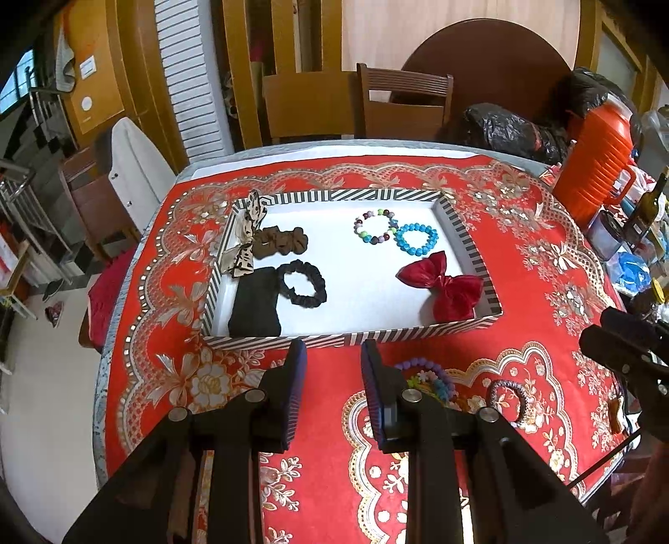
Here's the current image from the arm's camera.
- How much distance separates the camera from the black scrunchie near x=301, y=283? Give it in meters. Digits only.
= 0.312
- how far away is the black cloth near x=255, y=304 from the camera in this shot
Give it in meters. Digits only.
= 0.255
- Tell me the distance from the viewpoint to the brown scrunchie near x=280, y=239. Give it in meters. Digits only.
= 0.332
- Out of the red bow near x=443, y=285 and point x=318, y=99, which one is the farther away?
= point x=318, y=99
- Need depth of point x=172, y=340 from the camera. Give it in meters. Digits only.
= 0.264
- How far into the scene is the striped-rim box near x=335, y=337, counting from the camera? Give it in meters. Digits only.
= 0.240
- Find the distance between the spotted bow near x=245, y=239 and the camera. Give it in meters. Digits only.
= 0.333
